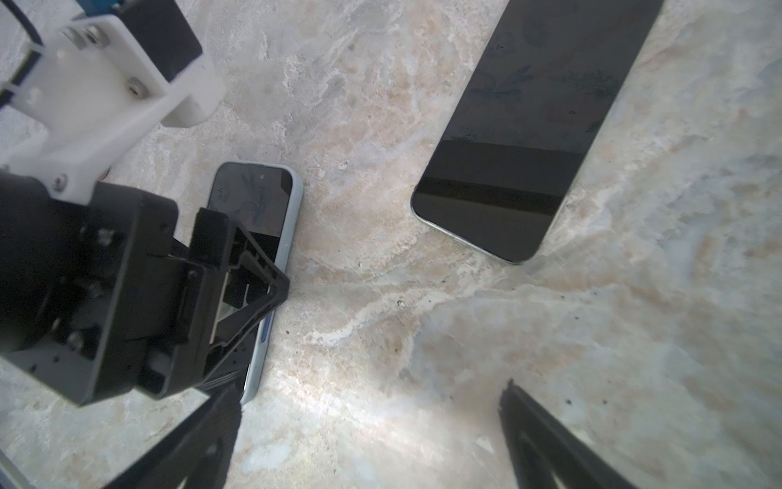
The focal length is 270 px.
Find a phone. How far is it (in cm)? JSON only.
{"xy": [563, 48], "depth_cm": 14.2}
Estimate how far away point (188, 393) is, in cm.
19.4
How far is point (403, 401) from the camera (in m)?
0.15
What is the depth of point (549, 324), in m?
0.13
